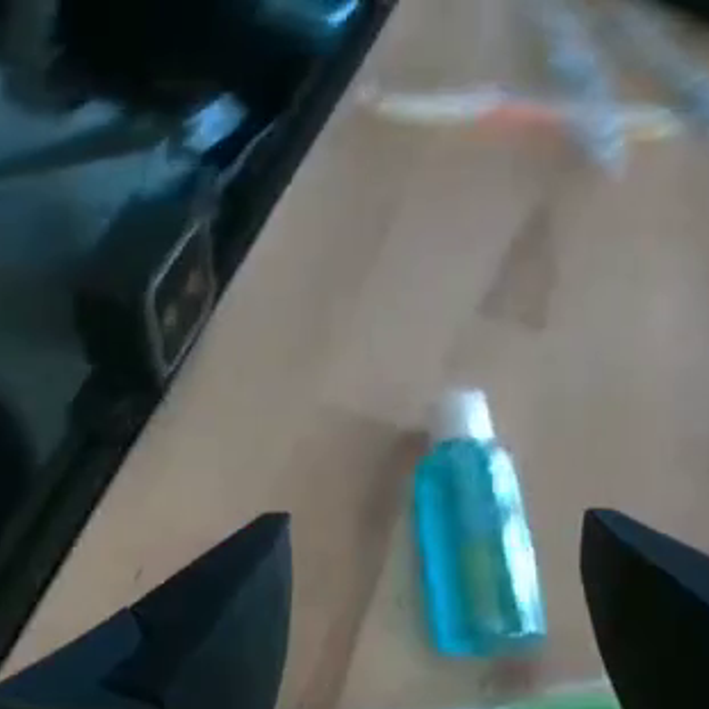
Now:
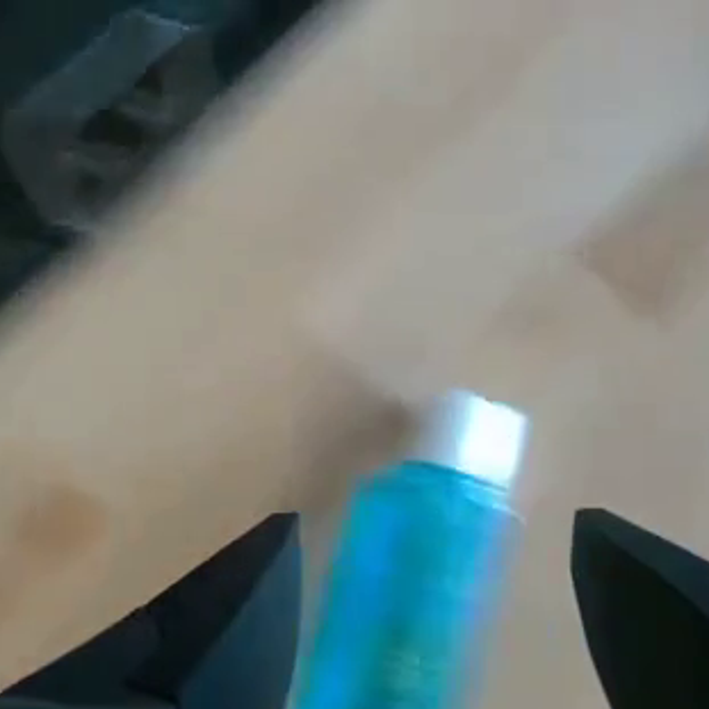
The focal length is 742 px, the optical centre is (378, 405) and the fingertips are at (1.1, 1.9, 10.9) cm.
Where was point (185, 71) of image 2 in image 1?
[200, 254]
